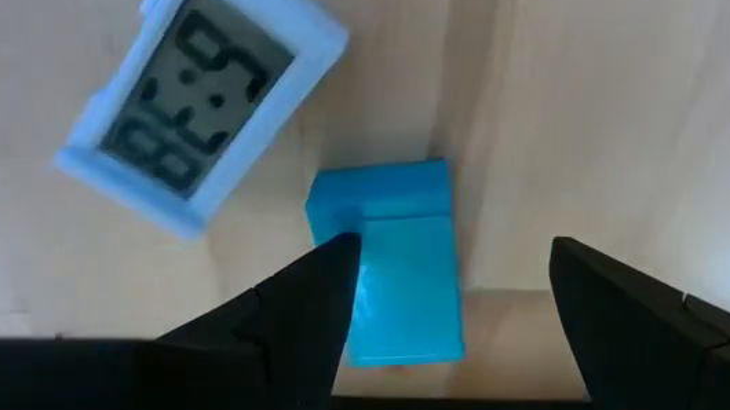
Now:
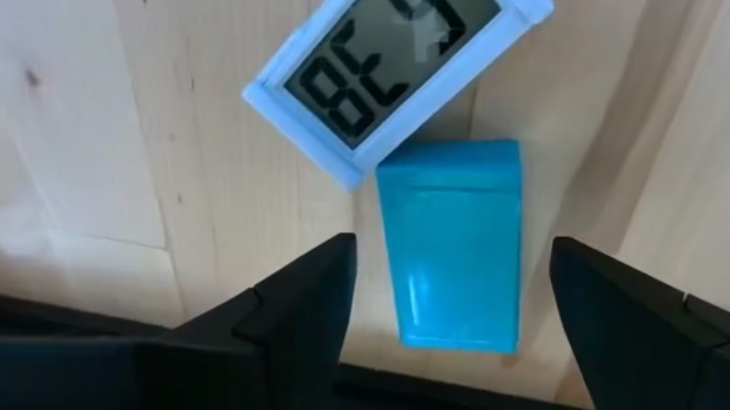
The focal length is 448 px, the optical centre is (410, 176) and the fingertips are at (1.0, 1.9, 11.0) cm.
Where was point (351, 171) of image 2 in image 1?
[189, 219]
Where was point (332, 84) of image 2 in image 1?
[150, 141]
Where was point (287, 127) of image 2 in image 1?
[110, 188]
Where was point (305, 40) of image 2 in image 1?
[107, 103]
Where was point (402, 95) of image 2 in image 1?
[223, 143]
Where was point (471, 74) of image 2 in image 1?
[284, 117]
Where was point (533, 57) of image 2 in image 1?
[352, 81]
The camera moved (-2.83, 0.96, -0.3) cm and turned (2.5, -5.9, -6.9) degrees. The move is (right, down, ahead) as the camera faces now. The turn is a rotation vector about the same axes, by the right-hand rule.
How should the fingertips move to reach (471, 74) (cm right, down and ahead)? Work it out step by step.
Match in image 1: (284, 117)
Lens distortion: small
Without the rotation = (284, 117) rotated by (-2.5, 5.9, 6.9) degrees = (340, 126)
Parallax in x = 340 − 471 = -131 px
Pixels from centre = 340 − 410 = -70 px
Depth = (focal length × move right − pixels from centre × move ahead) / parallax = (448 × (-2.83) − (-70) × (-0.3)) / (-131) = (-1267.84 − 21) / (-131) = -1288.84 / (-131) = 9.8 cm
Right of the camera = (x − centre x) × depth / focal length = (471 − 410) × 9.8 / 448 = 1.3 cm
Down from the camera = (y − centre y) × depth / focal length = (74 − 176) × 9.8 / 448 = -2.2 cm
Offset = (right, down, depth) − fingertips = (1.3, -2.2, 9.8) − (1.0, 1.9, 11.0) = (0.3, -4.1, -1.2) cm
Between the fingers? no
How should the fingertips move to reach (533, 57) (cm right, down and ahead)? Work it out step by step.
Match in image 1: (352, 81)
Lens distortion: small
Without the rotation = (352, 81) rotated by (-2.5, 5.9, 6.9) degrees = (409, 98)
Parallax in x = 409 − 533 = -124 px
Pixels from centre = 409 − 410 = -1 px
Depth = (focal length × move right − pixels from centre × move ahead) / parallax = (448 × (-2.83) − (-1) × (-0.3)) / (-124) = (-1267.84 − 0.3) / (-124) = -1268.14 / (-124) = 10.2 cm
Right of the camera = (x − centre x) × depth / focal length = (533 − 410) × 10.2 / 448 = 2.8 cm
Down from the camera = (y − centre y) × depth / focal length = (57 − 176) × 10.2 / 448 = -2.7 cm
Offset = (right, down, depth) − fingertips = (2.8, -2.7, 10.2) − (1.0, 1.9, 11.0) = (1.8, -4.6, -0.8) cm
Between the fingers? no
